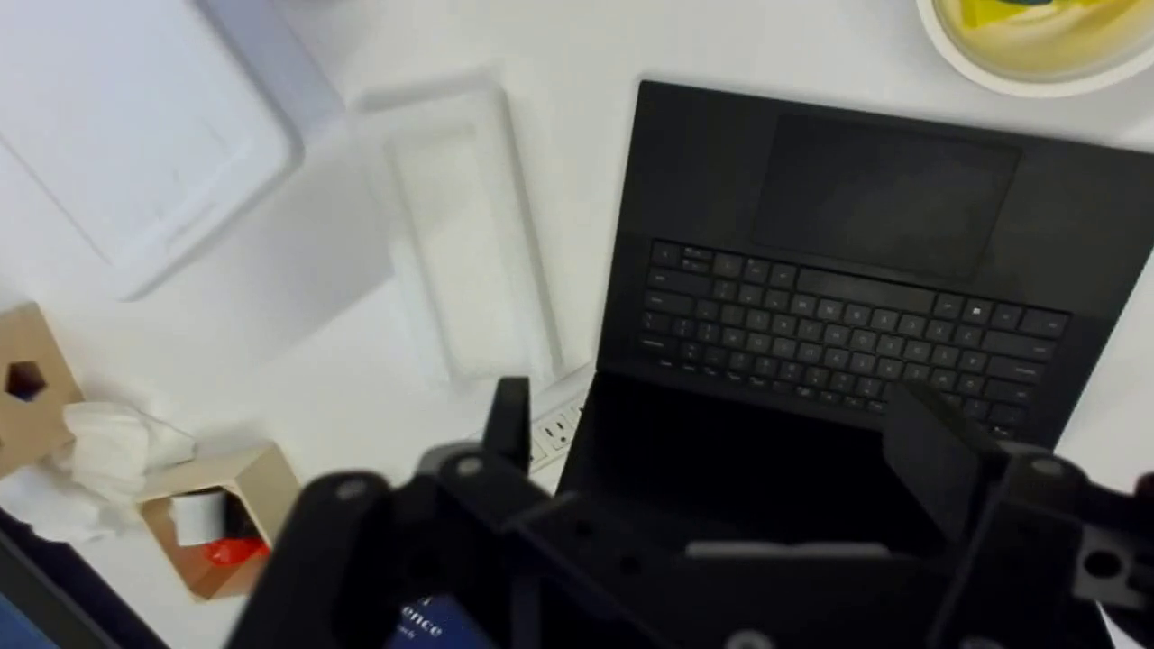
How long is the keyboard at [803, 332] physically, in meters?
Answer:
0.288 m
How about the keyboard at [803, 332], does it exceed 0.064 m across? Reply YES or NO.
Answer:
YES
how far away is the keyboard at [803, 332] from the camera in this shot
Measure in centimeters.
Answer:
49.4 cm
